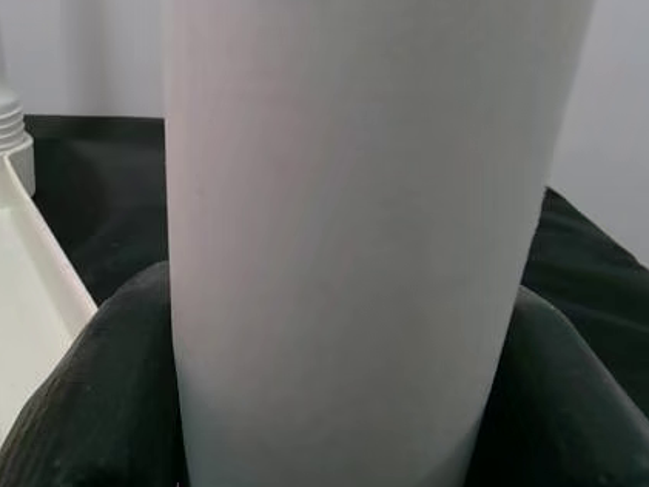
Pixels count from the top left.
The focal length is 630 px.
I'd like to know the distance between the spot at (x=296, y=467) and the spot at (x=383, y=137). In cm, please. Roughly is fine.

Approximately 3 centimetres.

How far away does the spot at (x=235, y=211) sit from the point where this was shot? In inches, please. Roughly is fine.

Approximately 2 inches.

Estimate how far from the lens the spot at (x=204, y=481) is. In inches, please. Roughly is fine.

Approximately 3 inches.

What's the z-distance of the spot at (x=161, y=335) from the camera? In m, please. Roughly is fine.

Approximately 0.07 metres.

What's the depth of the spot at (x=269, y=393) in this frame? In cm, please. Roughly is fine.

Approximately 6 centimetres.

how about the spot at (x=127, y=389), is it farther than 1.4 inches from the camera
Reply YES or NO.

YES.

